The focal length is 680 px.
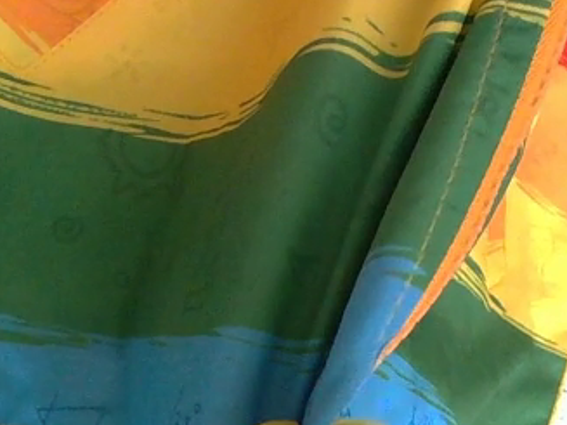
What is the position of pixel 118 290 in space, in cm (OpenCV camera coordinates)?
(-3.7, 1.8, 15.4)

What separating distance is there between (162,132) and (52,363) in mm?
59

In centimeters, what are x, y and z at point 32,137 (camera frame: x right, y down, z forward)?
(-5.6, -1.7, 15.1)

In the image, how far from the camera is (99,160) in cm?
15.7

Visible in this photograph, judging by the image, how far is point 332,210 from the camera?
100mm

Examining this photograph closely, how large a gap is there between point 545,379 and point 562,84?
129 millimetres

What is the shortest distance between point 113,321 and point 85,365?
0.45 inches

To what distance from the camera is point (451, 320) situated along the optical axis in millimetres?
252

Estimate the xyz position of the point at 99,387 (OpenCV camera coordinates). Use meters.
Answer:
(-0.041, 0.039, 0.152)

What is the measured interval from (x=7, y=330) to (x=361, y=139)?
0.09 metres

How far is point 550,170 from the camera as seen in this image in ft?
0.95

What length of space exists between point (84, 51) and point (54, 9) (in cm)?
1.1

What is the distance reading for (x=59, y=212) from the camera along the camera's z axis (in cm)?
15.3

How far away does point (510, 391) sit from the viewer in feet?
0.91

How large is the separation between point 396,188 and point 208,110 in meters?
0.09

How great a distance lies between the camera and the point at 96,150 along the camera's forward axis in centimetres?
15.7

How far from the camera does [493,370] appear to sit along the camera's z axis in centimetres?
26.9

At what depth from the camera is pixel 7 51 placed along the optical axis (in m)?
0.15
